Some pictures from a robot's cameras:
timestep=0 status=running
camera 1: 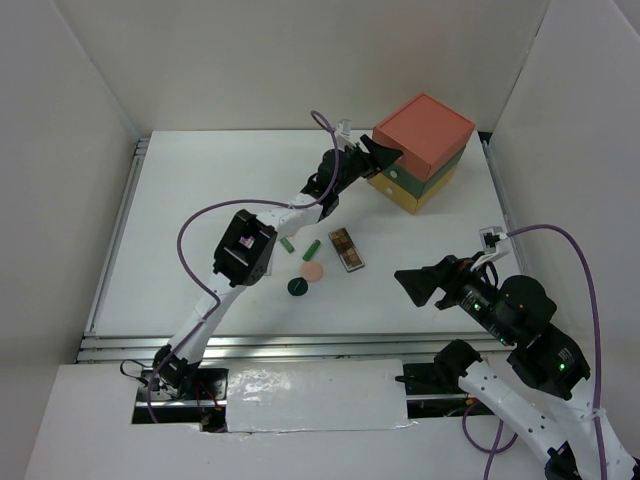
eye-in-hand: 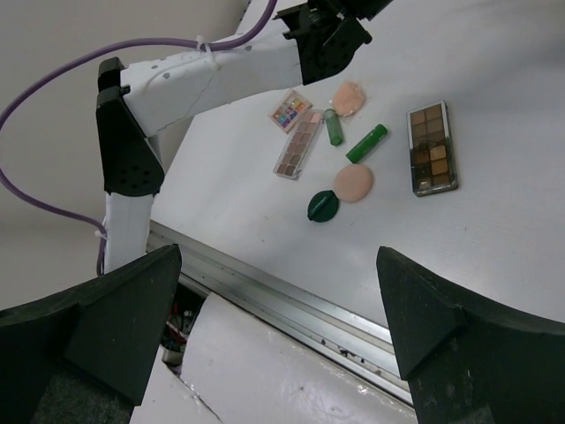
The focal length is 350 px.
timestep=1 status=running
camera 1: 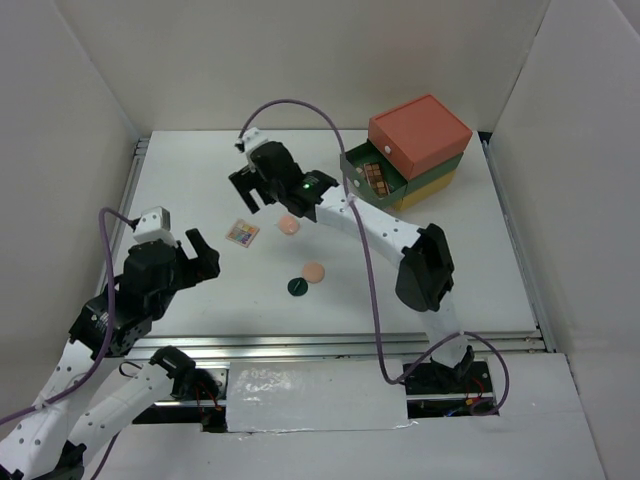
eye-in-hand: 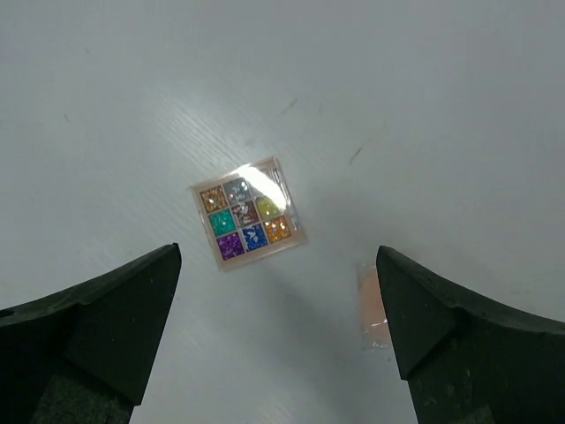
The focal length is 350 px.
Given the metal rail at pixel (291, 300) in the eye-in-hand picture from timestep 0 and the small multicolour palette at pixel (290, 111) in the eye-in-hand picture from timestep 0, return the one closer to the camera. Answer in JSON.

{"value": "metal rail"}

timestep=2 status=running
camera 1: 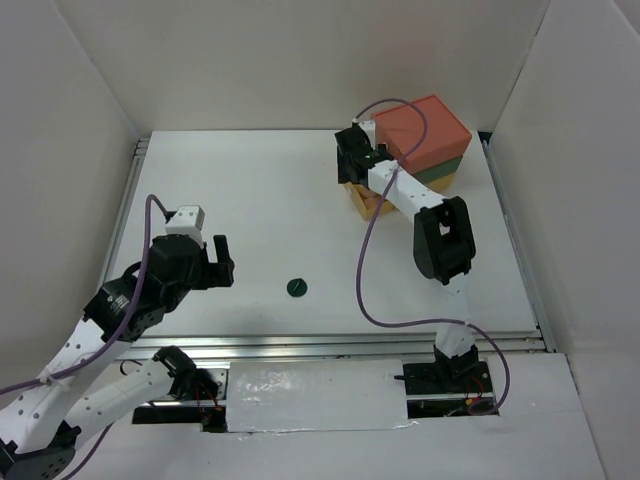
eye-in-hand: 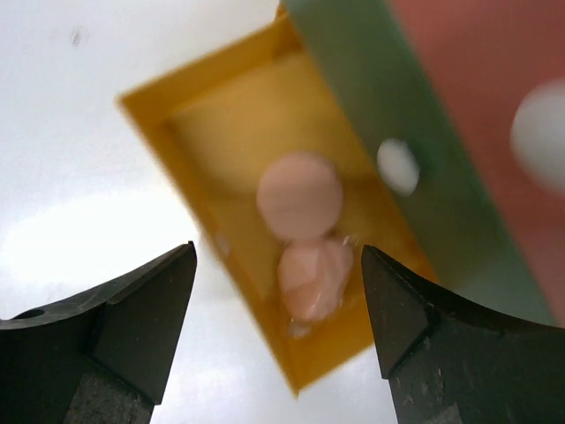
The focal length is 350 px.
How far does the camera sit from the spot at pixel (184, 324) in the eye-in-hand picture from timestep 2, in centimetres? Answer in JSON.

{"value_cm": 24}

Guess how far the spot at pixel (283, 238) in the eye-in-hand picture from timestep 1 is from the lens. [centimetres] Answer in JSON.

{"value_cm": 27}

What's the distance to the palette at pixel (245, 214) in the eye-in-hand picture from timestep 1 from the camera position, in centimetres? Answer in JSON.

{"value_cm": 27}

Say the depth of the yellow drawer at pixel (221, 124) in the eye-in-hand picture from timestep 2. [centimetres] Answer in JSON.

{"value_cm": 24}

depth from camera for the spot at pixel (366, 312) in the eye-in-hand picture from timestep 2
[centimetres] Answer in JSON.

{"value_cm": 24}

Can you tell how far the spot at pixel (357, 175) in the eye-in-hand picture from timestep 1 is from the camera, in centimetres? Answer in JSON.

{"value_cm": 27}

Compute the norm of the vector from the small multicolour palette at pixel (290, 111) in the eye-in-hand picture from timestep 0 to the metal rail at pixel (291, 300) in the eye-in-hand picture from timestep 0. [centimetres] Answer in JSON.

{"value_cm": 35}

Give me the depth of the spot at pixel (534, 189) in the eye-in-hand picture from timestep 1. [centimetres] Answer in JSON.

{"value_cm": 27}

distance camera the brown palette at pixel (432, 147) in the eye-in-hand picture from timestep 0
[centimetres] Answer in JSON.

{"value_cm": 45}

